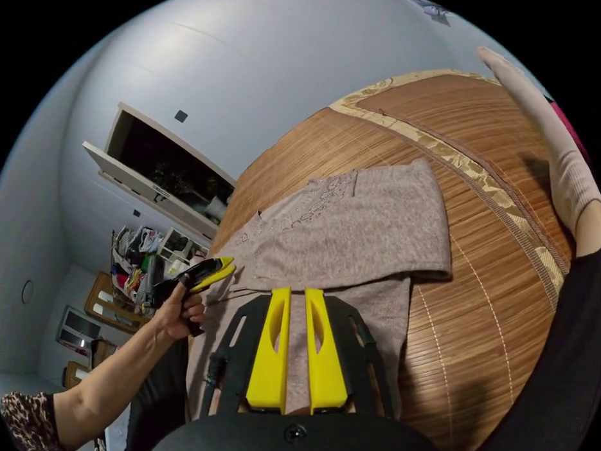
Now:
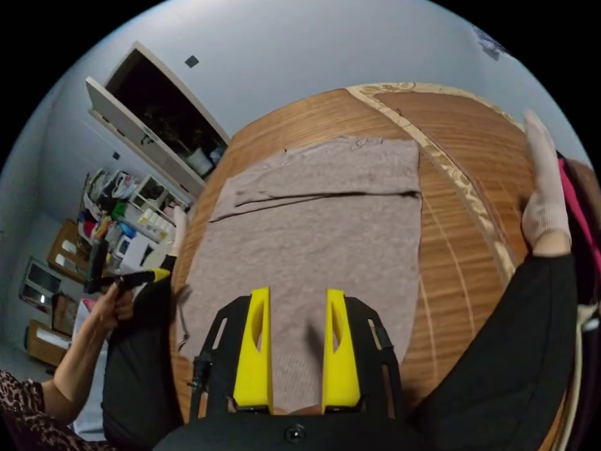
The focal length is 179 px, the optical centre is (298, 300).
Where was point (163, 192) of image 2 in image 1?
[188, 242]
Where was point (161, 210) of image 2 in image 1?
[189, 259]
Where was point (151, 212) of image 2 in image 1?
[179, 262]
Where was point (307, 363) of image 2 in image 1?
hidden
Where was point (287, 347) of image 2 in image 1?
hidden
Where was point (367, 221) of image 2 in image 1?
[362, 259]
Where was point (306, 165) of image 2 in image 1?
[295, 201]
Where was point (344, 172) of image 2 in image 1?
[333, 200]
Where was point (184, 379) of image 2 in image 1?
hidden
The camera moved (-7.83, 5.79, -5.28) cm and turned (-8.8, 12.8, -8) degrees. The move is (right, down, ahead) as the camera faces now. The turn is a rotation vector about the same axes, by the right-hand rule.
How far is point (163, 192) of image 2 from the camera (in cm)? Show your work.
Same point in image 1: (188, 242)
Lens distortion: too large to triangulate
Estimated depth ≈ 183.2 cm
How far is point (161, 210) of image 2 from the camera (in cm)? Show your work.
Same point in image 1: (189, 259)
Lens distortion: too large to triangulate
Estimated depth ≈ 187.4 cm
